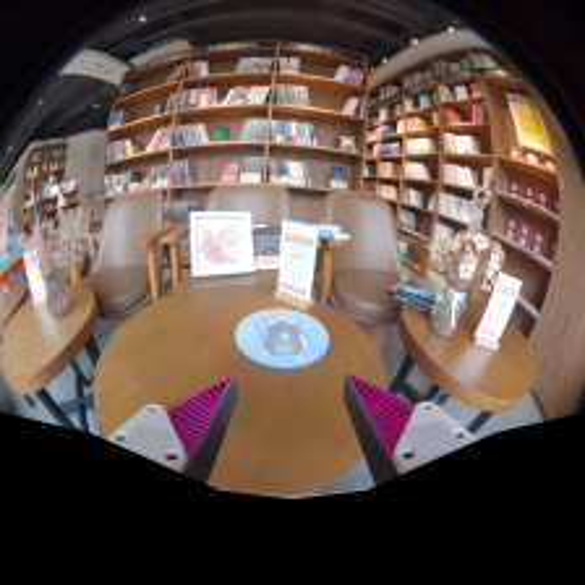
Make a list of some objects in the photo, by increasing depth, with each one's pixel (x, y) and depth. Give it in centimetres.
- round wooden side table: [291, 432], 28.4 cm
- blue round mouse pad: [275, 338], 44.4 cm
- glass vase: [445, 317], 49.7 cm
- white sign stand: [299, 241], 55.1 cm
- brown leather chair: [124, 278], 87.8 cm
- white picture frame: [220, 241], 96.2 cm
- book: [267, 241], 108.0 cm
- brown leather chair: [265, 205], 111.3 cm
- brown leather chair: [366, 267], 124.2 cm
- book: [220, 134], 168.9 cm
- book: [252, 168], 173.3 cm
- book: [228, 173], 190.2 cm
- book: [338, 176], 194.3 cm

